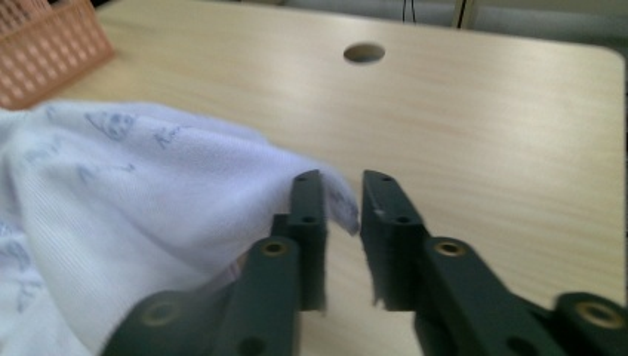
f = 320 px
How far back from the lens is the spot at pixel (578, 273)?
Maybe 19.0 cm.
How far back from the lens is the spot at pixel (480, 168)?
Maybe 25.0 cm.
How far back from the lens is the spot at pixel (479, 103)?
Maybe 29.8 cm.
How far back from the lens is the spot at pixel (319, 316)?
Maybe 19.4 cm.
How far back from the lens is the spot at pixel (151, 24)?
Maybe 52.2 cm.
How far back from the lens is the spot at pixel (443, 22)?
Maybe 137.2 cm.
